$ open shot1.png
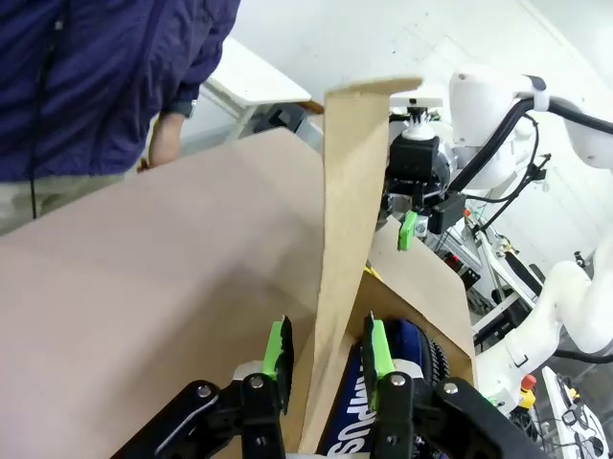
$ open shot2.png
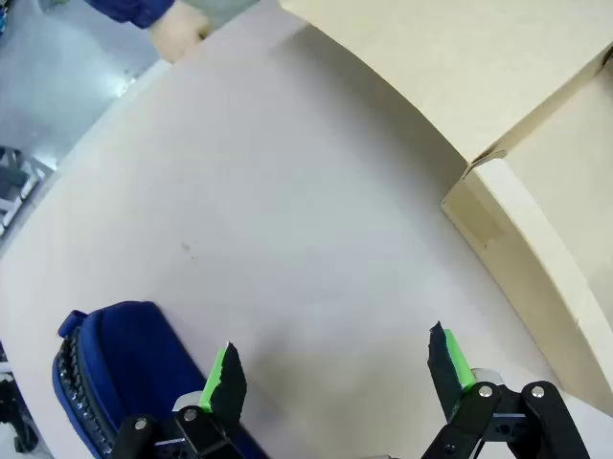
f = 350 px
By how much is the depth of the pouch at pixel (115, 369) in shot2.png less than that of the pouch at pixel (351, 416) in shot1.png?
108 mm
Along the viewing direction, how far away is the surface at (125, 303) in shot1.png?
~264 mm
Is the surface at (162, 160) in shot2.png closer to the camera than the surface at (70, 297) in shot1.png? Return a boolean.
false
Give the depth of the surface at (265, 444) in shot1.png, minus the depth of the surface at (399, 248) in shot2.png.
-160 mm
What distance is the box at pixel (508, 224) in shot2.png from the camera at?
~152 mm
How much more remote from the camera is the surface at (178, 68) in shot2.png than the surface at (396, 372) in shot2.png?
~71 mm
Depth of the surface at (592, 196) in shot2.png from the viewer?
~216 mm
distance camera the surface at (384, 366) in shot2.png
~230 mm
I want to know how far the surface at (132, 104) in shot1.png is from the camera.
~360 mm
